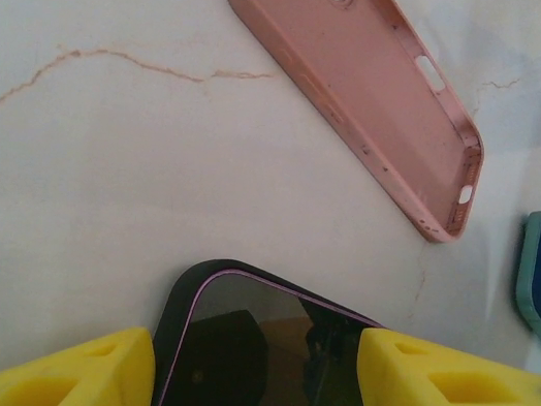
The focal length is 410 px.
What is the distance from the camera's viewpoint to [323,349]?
0.121 meters

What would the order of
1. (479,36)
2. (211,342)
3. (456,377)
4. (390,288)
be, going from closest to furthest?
(456,377)
(211,342)
(390,288)
(479,36)

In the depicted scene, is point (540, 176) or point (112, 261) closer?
point (112, 261)

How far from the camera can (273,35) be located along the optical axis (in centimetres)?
14.3

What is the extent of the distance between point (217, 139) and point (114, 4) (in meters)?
0.049

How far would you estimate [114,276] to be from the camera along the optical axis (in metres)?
0.101

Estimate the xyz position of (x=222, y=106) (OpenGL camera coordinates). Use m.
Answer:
(-0.016, 0.031, -0.132)

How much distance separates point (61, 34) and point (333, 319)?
11.1cm

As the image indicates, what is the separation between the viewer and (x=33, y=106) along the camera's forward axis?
0.316ft

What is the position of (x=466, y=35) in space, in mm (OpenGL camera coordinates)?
(122, 105, -257)

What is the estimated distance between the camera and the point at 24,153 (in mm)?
93

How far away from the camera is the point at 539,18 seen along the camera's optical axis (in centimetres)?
35.3

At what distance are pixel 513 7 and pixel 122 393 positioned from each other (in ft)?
1.233

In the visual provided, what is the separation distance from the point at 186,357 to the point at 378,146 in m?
0.120

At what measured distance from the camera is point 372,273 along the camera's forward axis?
0.527 ft

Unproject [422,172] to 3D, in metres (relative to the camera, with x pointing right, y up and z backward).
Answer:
(0.071, 0.014, -0.193)

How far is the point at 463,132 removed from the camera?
0.221m

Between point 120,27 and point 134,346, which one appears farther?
point 120,27

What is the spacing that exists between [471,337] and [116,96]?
18.6 centimetres

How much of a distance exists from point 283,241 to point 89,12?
0.090 m

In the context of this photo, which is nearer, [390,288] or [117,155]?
[117,155]

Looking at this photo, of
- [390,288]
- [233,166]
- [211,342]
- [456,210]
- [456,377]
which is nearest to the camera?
[456,377]

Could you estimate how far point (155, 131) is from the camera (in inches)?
4.55
